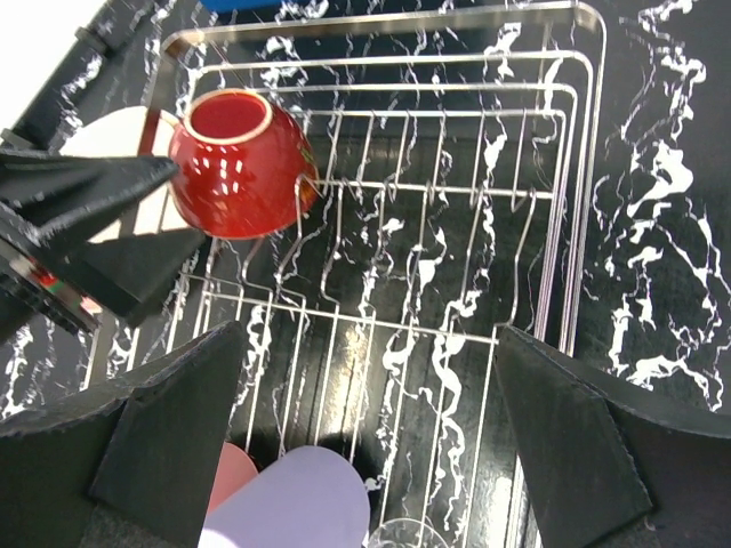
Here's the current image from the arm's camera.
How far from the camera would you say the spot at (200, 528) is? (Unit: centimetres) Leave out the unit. 11.5
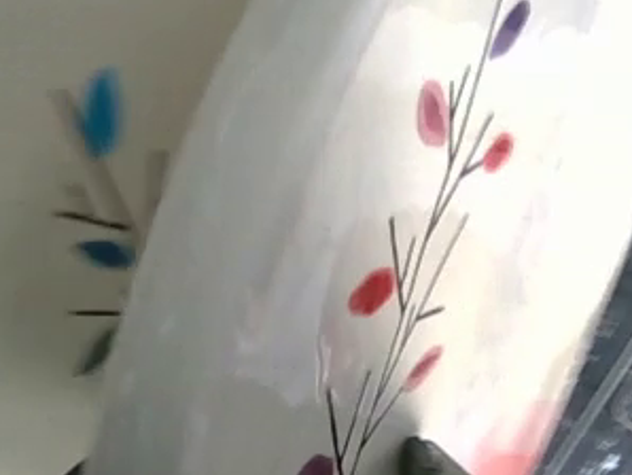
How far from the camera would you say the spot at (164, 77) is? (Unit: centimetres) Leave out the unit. 13.6
